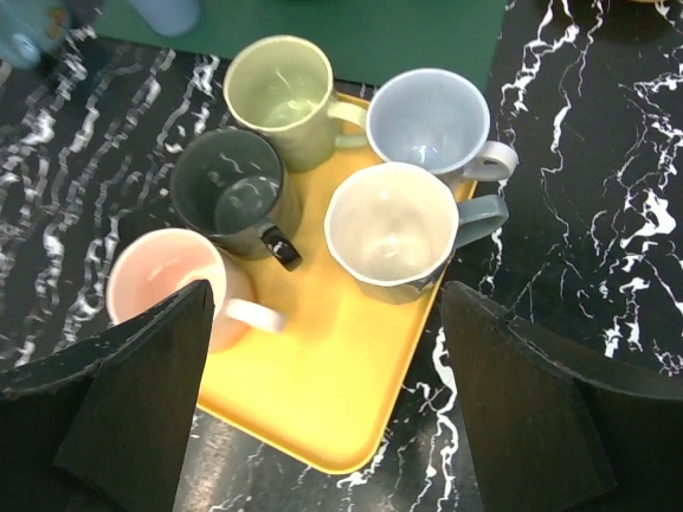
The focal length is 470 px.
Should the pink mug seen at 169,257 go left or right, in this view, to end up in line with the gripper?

Right.

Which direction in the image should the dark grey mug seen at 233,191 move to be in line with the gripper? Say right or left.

Right.

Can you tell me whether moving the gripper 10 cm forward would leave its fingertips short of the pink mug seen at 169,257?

Yes.

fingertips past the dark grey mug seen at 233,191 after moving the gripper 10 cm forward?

No.

